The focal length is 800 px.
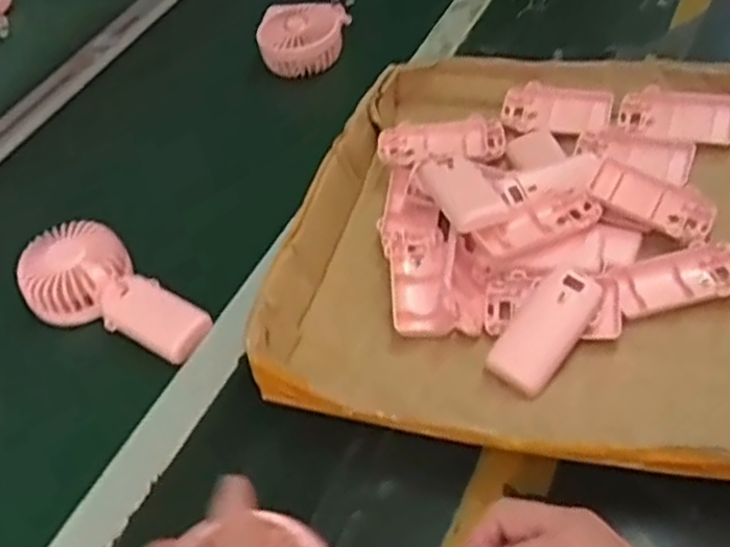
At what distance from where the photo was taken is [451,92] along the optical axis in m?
0.726

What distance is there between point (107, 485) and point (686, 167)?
504mm

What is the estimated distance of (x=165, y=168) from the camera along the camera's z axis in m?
0.836

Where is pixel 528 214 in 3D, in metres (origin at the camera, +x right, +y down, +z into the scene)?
(0.123, -0.044, 0.600)

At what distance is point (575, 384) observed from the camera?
0.540 meters

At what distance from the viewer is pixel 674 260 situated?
0.578 meters

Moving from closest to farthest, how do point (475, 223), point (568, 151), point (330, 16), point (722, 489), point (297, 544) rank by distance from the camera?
point (297, 544), point (722, 489), point (475, 223), point (568, 151), point (330, 16)

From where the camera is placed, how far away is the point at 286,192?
804 millimetres

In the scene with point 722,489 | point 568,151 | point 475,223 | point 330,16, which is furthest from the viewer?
point 330,16

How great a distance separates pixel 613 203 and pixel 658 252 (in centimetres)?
5.0

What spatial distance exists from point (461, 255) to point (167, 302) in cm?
22.9

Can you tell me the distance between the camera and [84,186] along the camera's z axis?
86.0cm

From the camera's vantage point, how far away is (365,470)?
0.530 meters

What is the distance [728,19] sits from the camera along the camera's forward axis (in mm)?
833

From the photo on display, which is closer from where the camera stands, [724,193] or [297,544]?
[297,544]

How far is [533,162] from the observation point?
65.7 cm

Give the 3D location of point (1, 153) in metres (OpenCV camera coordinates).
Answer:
(-0.368, -0.121, 0.821)

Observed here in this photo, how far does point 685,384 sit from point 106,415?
1.363 ft

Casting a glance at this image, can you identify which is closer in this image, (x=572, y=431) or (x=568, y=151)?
(x=572, y=431)

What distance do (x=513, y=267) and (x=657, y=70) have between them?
0.221 meters

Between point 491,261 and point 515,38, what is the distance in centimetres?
33.8

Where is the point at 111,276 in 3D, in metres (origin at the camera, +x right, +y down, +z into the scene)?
(-0.205, 0.002, 0.652)
